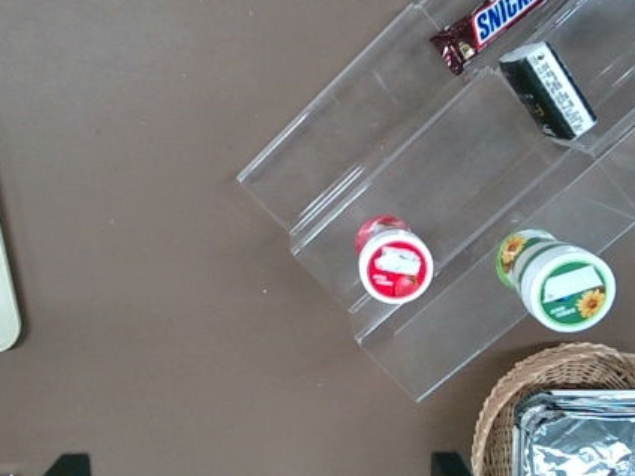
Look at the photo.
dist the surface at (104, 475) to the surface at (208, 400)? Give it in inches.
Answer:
That's roughly 6.3 inches.
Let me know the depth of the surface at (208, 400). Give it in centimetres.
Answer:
It's roughly 64.7 centimetres from the lens.
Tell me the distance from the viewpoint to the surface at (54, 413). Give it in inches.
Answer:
I'd say 25.7 inches.
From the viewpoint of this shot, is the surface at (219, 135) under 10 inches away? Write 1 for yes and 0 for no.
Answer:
0
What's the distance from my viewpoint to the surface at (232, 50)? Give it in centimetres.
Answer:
I'd estimate 55.9 centimetres.
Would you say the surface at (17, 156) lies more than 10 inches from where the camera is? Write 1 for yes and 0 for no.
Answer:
1
